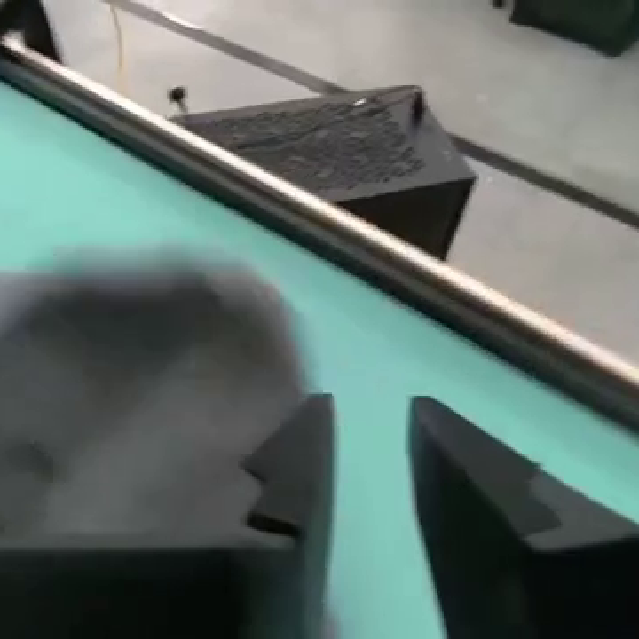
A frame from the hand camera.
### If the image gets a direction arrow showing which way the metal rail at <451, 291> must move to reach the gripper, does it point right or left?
Left

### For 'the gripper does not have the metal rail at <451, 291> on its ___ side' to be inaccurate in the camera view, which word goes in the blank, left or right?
Right

